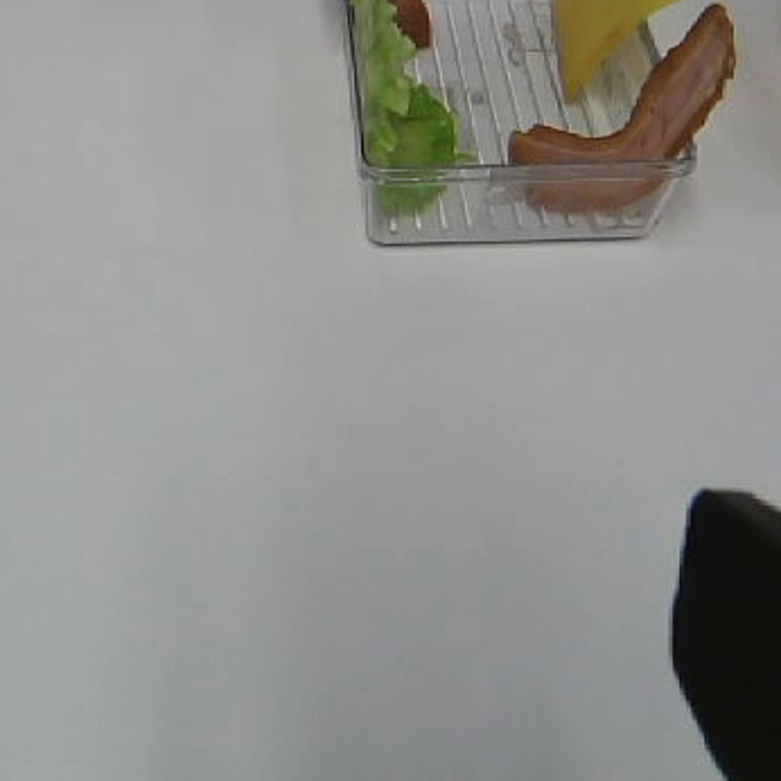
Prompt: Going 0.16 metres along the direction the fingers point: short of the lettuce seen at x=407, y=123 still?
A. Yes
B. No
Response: A

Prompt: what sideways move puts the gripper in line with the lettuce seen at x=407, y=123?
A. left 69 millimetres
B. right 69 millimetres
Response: B

